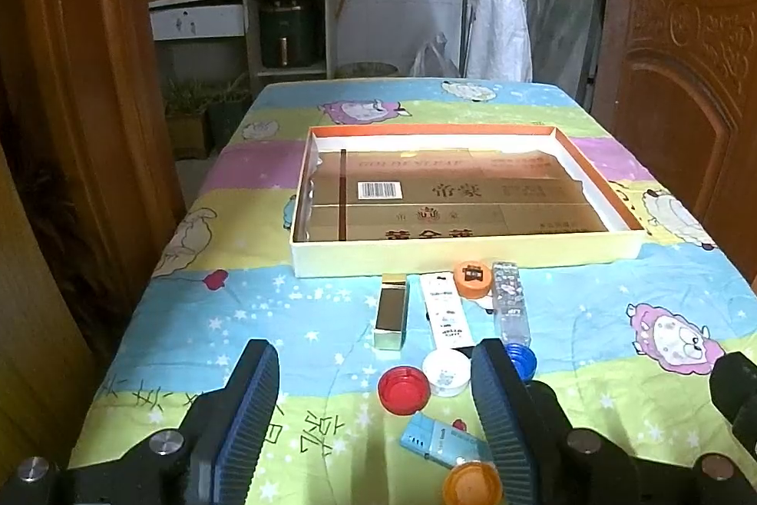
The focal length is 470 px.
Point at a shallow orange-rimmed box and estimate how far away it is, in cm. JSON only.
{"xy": [619, 236], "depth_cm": 35.8}
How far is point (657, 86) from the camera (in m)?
0.889
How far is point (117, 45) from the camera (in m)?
0.308
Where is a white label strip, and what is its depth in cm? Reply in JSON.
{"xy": [444, 306], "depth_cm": 32.6}
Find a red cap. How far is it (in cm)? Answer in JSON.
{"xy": [401, 389], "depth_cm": 26.9}
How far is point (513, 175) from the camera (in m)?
0.495
